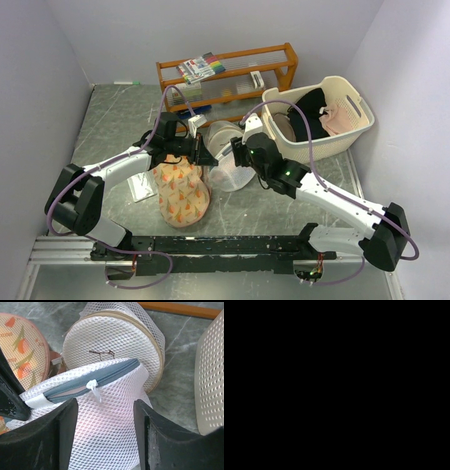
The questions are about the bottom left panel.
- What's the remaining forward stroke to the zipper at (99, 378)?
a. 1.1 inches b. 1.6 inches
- a
